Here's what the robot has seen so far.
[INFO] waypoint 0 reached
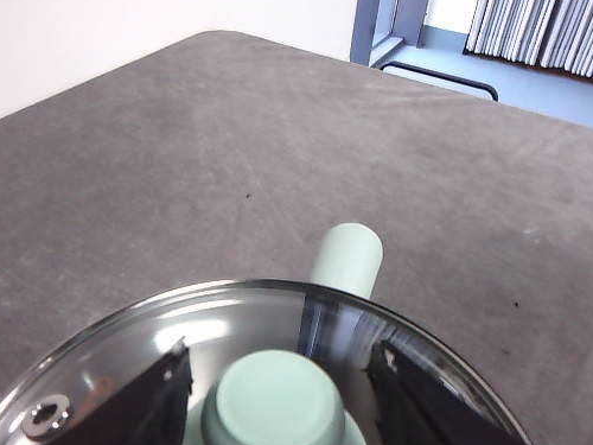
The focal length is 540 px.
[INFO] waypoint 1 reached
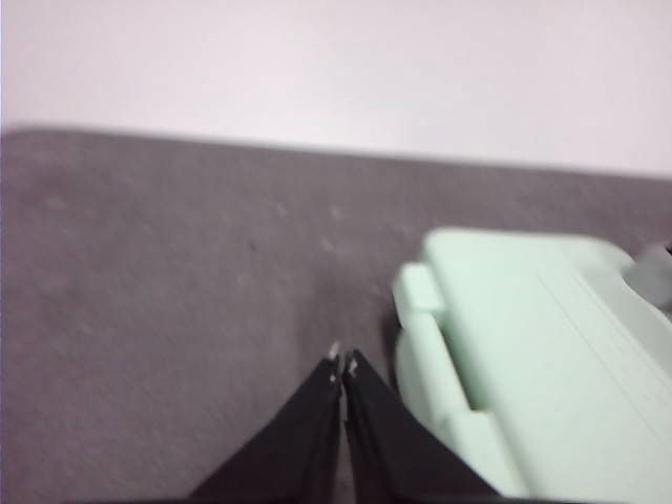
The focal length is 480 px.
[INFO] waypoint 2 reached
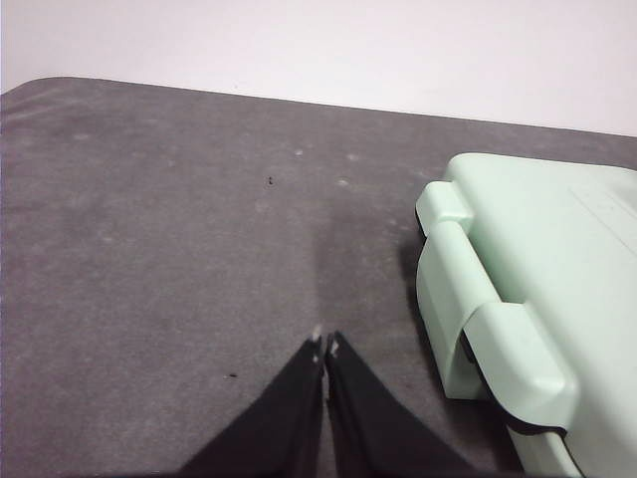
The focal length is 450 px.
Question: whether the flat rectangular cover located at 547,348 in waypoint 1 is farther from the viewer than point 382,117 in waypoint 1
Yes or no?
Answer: no

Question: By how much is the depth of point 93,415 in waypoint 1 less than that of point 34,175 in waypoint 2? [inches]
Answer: 4.3

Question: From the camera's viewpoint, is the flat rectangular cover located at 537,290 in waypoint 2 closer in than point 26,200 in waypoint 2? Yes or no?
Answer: yes

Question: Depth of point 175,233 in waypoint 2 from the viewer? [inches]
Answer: 14.1

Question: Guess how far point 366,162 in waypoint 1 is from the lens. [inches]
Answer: 27.5

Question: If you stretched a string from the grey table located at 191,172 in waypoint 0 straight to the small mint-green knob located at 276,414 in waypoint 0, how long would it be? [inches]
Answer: 17.0

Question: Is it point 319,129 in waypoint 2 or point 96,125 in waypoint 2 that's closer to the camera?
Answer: point 96,125 in waypoint 2

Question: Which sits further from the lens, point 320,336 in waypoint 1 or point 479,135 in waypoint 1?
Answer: point 479,135 in waypoint 1

